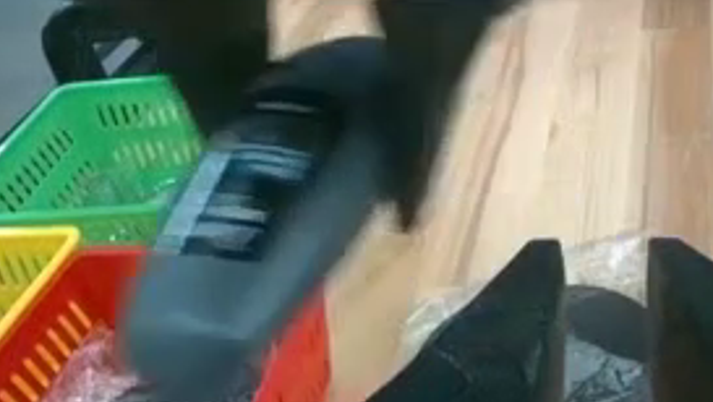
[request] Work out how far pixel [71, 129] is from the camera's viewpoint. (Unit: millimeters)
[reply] Roughly 499 mm.
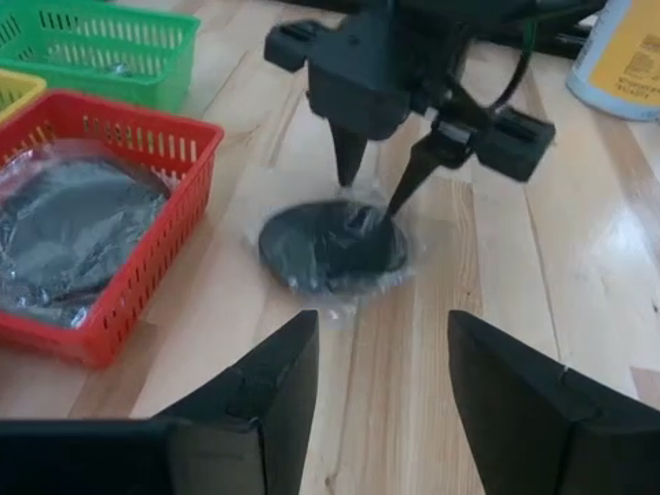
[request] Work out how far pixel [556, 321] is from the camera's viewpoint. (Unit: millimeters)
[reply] Roughly 272 mm.
